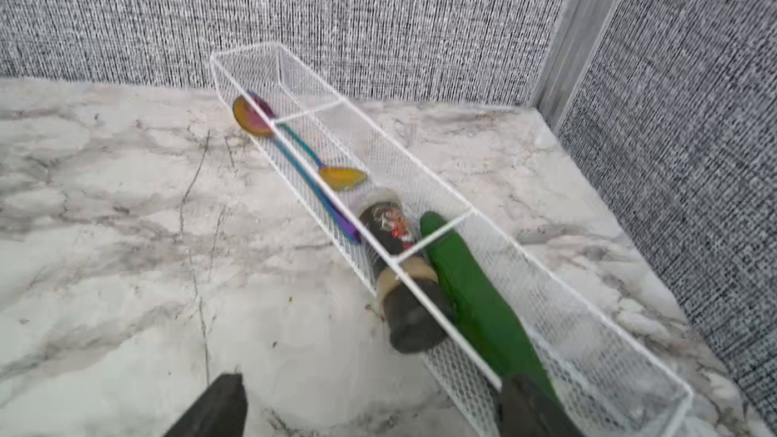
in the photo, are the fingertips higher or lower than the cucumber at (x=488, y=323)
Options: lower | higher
lower

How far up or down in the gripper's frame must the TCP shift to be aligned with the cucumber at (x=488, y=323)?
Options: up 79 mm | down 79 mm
down 79 mm

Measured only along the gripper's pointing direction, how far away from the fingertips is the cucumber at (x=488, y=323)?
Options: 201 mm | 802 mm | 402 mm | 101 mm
101 mm

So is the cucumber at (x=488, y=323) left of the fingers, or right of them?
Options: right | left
right

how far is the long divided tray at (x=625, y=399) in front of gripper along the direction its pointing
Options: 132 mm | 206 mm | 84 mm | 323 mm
84 mm

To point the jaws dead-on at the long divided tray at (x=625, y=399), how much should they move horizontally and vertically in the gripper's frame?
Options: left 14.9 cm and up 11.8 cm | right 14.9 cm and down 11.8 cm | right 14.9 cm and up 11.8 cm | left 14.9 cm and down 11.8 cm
right 14.9 cm and down 11.8 cm

